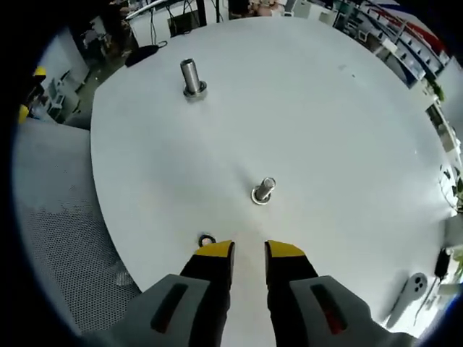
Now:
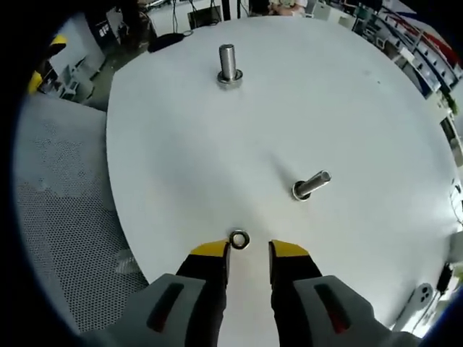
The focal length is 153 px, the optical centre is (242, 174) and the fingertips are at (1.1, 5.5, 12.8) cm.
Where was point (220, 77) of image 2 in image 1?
[186, 91]
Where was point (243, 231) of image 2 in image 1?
[210, 235]
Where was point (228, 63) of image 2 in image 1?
[190, 78]
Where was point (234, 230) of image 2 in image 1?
[203, 235]
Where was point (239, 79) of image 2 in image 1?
[204, 91]
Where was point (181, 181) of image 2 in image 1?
[155, 193]
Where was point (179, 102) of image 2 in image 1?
[150, 118]
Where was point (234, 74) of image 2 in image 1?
[199, 86]
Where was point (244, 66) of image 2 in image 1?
[211, 76]
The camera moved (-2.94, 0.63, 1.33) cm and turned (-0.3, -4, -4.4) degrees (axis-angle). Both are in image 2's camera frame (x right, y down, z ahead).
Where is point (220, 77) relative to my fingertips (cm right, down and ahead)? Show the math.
Same point in image 1: (186, 91)
Lens distortion: too large to triangulate
Estimated depth ≈ 18.1 cm
Right of the camera ≈ -3.1 cm
Down from the camera ≈ -13.4 cm
Offset = (right, down, depth) - fingertips = (-3.1, -13.4, 18.1) - (1.1, 5.5, 12.8) = (-4.2, -18.9, 5.3) cm
Between the fingers? no
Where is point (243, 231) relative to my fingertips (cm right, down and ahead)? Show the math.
Same point in image 1: (210, 235)
Lens distortion: too large to triangulate
Estimated depth ≈ 13.8 cm
Right of the camera ≈ 0.1 cm
Down from the camera ≈ 5.4 cm
Offset = (right, down, depth) - fingertips = (0.1, 5.4, 13.8) - (1.1, 5.5, 12.8) = (-1.0, -0.1, 1.0) cm
Between the fingers? maybe
